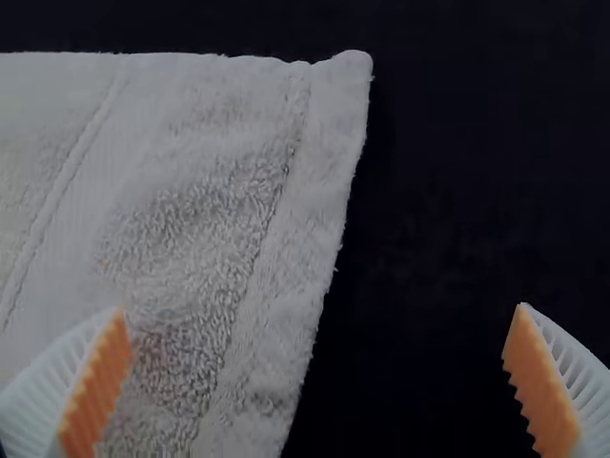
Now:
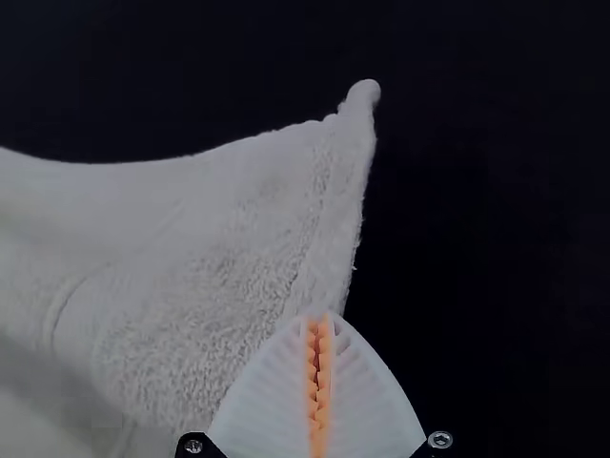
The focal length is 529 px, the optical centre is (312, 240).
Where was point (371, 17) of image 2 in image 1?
[239, 30]
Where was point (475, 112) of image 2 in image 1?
[380, 181]
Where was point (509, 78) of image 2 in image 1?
[437, 127]
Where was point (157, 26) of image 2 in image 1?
out of view
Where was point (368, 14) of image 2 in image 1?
[236, 26]
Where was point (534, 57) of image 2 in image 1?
[475, 96]
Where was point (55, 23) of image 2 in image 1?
out of view
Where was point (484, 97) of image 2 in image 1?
[396, 157]
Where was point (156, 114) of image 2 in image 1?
out of view
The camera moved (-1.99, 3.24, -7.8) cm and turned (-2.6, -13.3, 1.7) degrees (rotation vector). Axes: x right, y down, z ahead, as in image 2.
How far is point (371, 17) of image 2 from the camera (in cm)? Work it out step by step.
Same point in image 1: (239, 30)
Lens distortion: too large to triangulate
Estimated depth ≈ 26.8 cm
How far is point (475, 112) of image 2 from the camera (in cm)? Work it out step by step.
Same point in image 1: (380, 181)
Lens distortion: too large to triangulate
Estimated depth ≈ 21.8 cm
